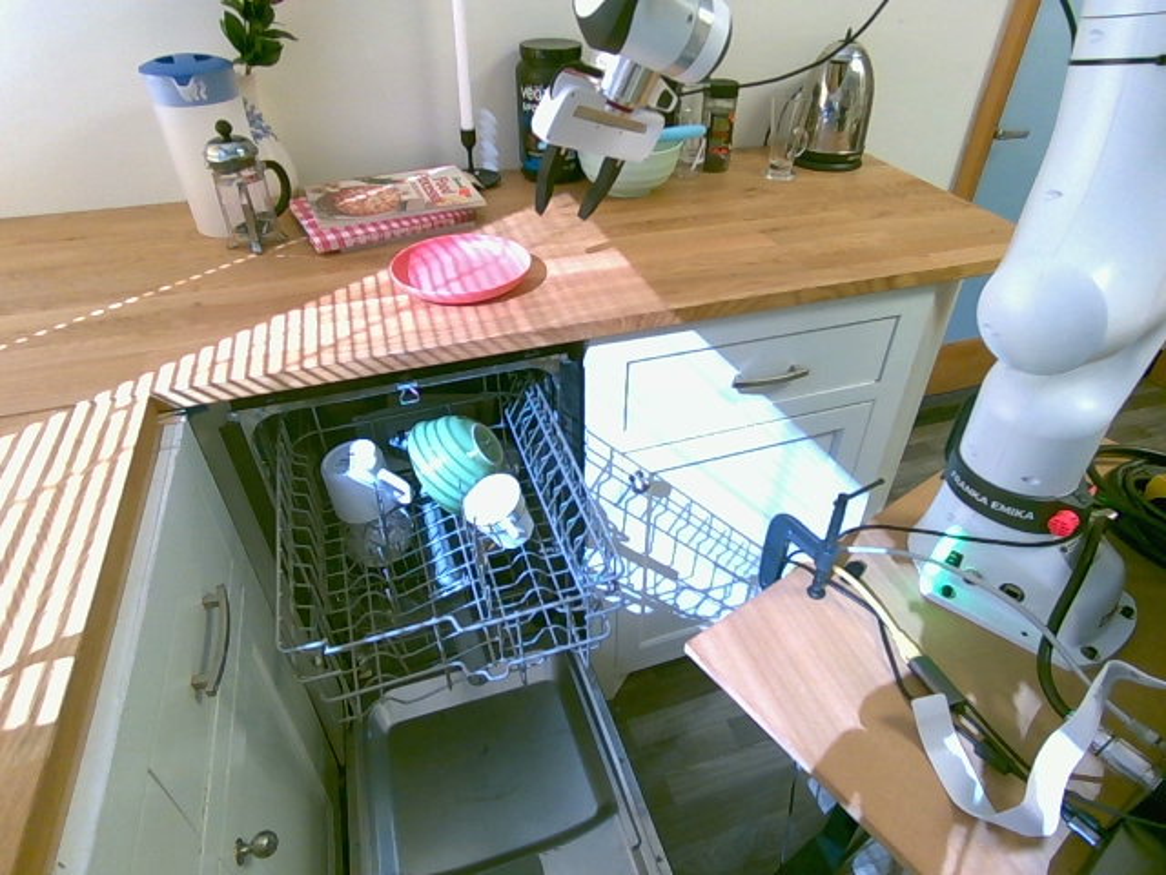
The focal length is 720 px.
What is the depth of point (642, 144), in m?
0.984
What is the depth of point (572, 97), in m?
0.859
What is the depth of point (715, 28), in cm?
77.0
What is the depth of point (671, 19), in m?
0.745
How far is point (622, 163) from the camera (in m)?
0.995
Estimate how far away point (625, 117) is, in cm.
93.6
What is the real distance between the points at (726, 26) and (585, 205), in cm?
31.4
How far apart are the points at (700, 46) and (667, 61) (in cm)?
3.7
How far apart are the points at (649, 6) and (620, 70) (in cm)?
13.9
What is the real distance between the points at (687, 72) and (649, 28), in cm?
7.6
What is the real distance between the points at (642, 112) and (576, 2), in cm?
20.3
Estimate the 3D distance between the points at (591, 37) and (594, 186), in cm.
26.6
